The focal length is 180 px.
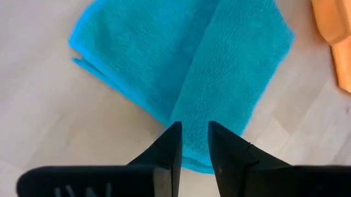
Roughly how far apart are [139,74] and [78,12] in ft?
0.19

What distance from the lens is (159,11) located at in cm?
13.8

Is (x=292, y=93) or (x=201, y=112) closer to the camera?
(x=201, y=112)

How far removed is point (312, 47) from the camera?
8.02 inches

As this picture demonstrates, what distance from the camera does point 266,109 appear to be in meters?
0.19

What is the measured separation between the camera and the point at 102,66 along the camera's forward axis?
0.13 metres

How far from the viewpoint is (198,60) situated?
0.491ft

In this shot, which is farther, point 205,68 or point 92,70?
point 205,68

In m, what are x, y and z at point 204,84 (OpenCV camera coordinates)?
(0.023, -0.014, 0.150)

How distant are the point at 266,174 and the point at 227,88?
0.386 ft

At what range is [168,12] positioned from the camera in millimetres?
140

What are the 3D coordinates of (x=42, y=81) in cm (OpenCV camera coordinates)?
(-9.0, -1.3, 11.8)

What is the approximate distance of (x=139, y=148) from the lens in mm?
148

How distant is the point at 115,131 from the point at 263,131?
0.15 m

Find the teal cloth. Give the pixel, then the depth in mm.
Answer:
(186, 71), 151 mm

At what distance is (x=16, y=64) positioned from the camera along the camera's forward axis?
0.11 metres

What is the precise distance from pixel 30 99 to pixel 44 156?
0.135 feet

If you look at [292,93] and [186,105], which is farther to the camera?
[292,93]
